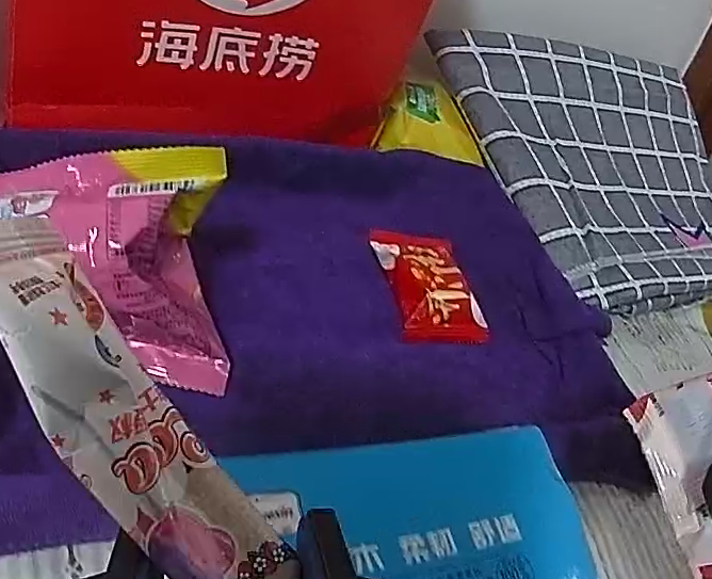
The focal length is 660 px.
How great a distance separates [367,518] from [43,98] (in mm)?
261

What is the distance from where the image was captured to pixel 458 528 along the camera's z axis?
0.680ft

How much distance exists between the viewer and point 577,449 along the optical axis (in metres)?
0.304

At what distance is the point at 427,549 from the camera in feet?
0.646

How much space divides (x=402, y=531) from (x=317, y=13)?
0.842ft

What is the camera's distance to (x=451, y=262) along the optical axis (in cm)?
36.8

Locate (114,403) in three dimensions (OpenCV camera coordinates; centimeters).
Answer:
(-3.8, 1.8, 9.7)

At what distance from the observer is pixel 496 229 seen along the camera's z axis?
16.32 inches

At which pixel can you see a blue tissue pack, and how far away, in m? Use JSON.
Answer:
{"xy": [453, 546], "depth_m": 0.201}

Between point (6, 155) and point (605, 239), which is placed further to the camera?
point (605, 239)

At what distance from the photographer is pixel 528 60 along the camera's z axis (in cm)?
49.3

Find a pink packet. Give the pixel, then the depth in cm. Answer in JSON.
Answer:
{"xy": [133, 271], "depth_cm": 23.7}

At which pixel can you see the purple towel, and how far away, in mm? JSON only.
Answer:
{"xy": [316, 304], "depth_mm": 338}

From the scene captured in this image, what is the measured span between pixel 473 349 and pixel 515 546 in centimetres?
15.9

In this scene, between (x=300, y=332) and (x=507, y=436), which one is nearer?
(x=507, y=436)

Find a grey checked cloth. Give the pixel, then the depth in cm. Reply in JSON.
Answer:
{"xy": [591, 154], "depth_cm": 50.8}

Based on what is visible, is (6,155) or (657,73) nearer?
(6,155)

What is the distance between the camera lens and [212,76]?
0.332 m

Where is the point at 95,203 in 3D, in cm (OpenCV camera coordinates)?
(-9.9, -3.5, 23.8)

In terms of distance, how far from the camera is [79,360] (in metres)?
0.095

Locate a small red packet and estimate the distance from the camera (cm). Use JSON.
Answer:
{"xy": [437, 291], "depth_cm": 34.8}

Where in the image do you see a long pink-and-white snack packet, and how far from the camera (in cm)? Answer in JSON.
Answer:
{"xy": [120, 429], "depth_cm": 9.5}

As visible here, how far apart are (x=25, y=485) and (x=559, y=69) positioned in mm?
495
